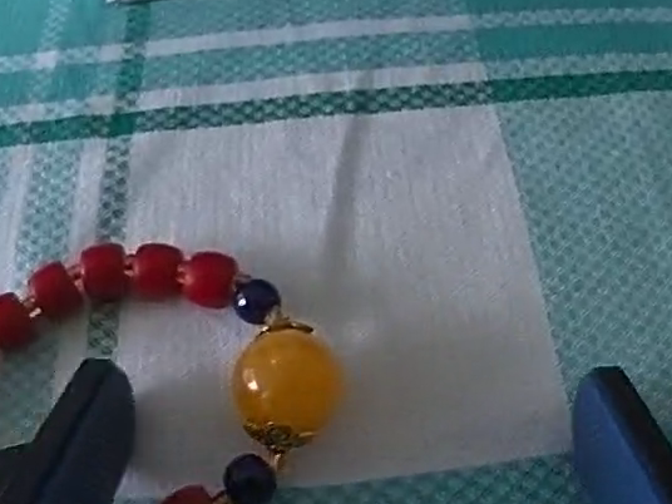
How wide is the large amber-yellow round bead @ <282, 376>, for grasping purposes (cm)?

about 1.7 cm

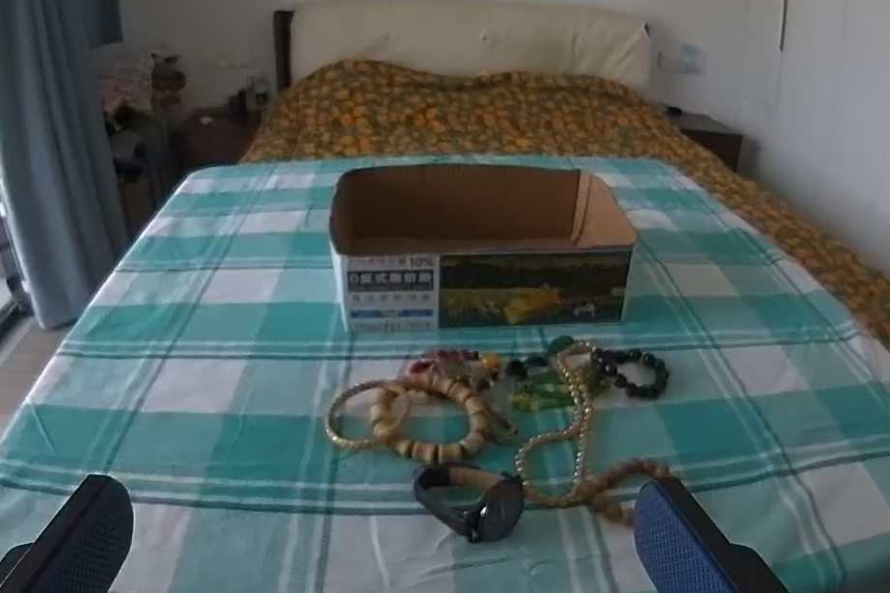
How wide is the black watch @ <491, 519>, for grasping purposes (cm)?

about 6.9 cm

